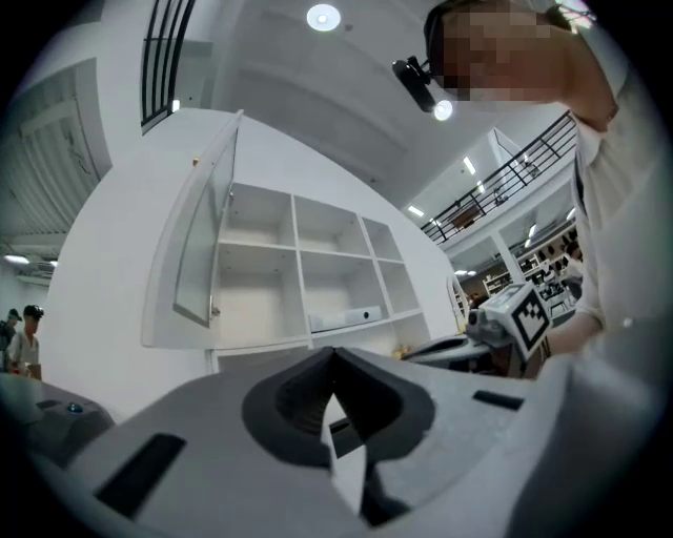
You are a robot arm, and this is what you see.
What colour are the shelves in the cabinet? The shelves are white.
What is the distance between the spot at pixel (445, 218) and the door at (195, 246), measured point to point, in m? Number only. 5.826
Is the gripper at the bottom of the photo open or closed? The gripper looks closed, or very nearly so, with its tips together.
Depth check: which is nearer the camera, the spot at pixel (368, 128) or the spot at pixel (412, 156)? spot at pixel (368, 128)
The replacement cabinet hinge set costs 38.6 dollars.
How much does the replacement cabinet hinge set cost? 38.6 dollars
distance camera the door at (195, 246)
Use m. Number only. 0.223
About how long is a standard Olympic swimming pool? A standard Olympic swimming pool is 50 metres long.
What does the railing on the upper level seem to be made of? Dark painted metal
